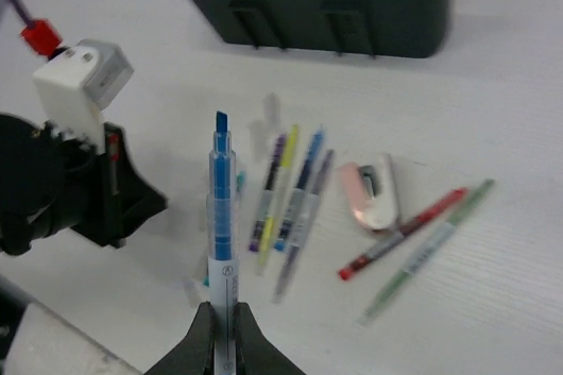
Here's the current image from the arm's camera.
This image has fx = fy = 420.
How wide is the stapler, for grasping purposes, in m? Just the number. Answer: 0.036
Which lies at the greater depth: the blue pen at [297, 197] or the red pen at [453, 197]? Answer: blue pen
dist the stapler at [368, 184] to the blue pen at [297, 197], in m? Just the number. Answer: 0.066
